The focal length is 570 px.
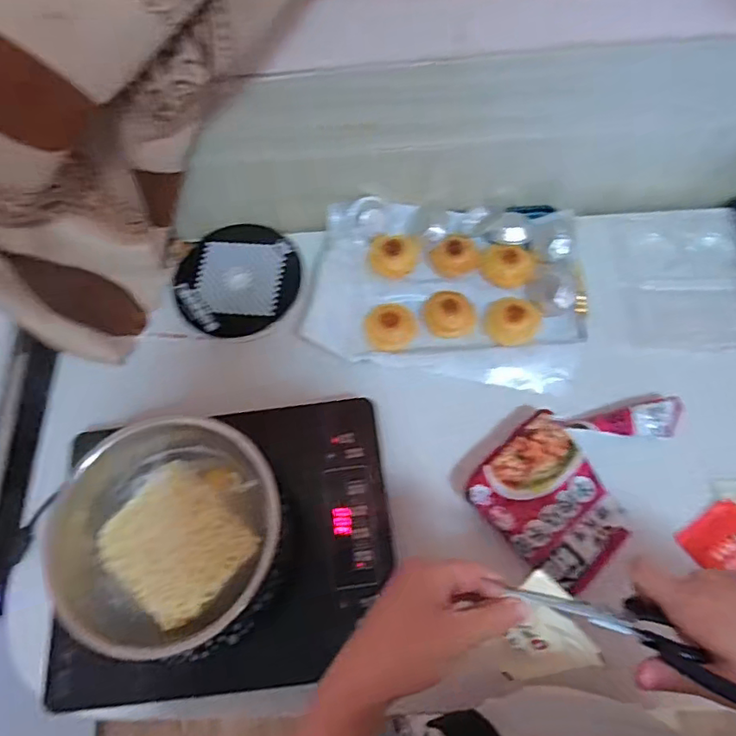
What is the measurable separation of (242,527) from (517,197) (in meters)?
0.573

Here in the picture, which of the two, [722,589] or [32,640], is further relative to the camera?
[32,640]

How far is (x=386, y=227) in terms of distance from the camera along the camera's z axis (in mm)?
772

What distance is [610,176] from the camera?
2.502 feet

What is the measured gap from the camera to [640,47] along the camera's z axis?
25.34 inches

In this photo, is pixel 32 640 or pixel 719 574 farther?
pixel 32 640

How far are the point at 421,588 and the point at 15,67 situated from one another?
0.489 meters

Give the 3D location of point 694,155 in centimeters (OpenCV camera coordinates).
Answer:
(41.4, -26.8, 71.6)

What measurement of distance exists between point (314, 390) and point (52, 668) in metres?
0.379

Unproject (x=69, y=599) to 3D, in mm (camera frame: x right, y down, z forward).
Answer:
(-265, 205, 503)

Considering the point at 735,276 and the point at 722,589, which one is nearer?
the point at 722,589

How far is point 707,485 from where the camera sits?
0.640 meters

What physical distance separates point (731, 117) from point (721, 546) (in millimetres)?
494

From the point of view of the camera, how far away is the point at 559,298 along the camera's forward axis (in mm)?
706

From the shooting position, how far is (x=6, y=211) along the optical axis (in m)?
0.639

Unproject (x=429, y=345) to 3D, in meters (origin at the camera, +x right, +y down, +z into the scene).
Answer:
(0.078, -0.029, 0.719)

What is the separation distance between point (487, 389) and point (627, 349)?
0.209 metres

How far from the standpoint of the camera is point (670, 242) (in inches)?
29.74

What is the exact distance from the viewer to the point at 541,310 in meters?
0.709

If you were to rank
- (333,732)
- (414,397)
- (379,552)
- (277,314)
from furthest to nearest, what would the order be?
(277,314) > (414,397) > (379,552) > (333,732)

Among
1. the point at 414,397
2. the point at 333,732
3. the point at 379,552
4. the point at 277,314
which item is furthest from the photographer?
the point at 277,314

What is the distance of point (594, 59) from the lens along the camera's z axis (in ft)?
2.164

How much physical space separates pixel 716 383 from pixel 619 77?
1.259ft
